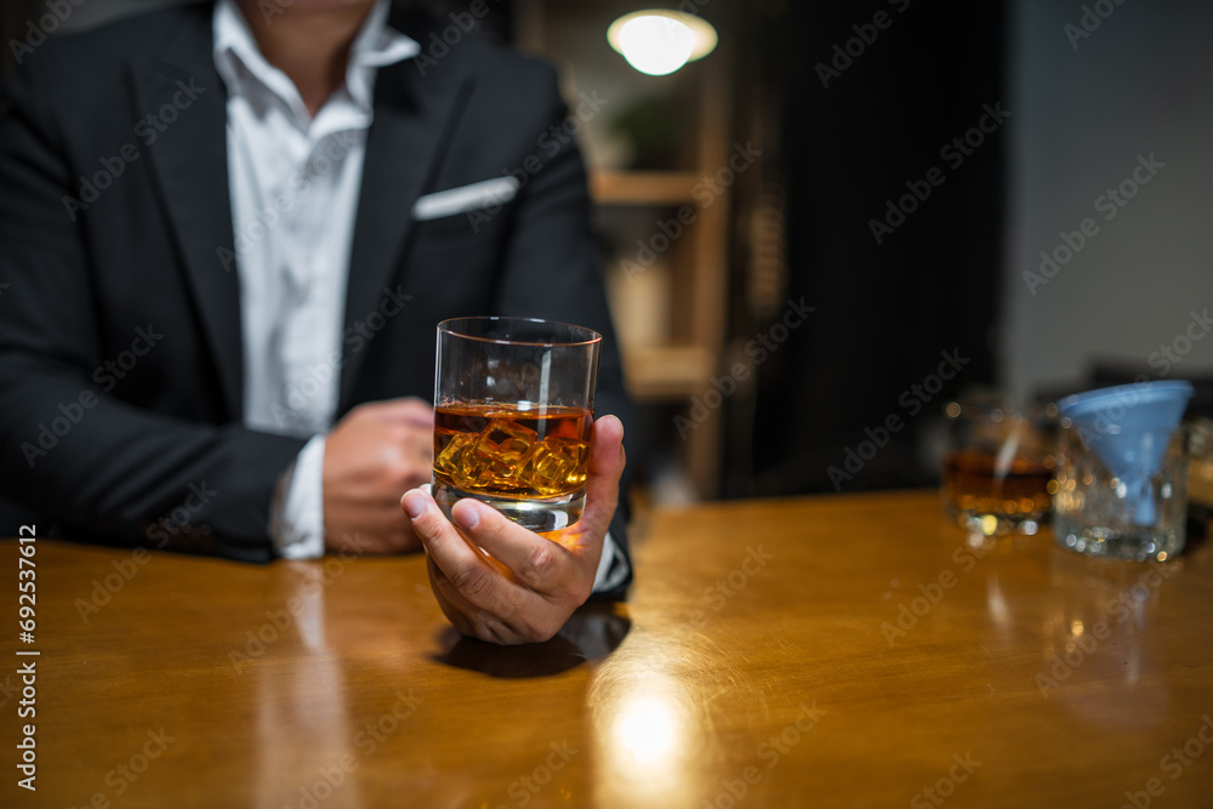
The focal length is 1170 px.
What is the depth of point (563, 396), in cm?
57.5
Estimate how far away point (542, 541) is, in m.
0.573
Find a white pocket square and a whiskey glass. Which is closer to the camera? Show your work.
White pocket square: pixel (466, 198), depth ≈ 97.3 cm
Whiskey glass: pixel (516, 416), depth ≈ 57.1 cm
Comparison: 57.1 < 97.3
Answer: whiskey glass
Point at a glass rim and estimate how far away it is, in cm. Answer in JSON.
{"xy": [505, 341], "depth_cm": 57.5}
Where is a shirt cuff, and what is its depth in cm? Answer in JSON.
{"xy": [301, 506], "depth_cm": 74.6}
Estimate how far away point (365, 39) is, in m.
0.963
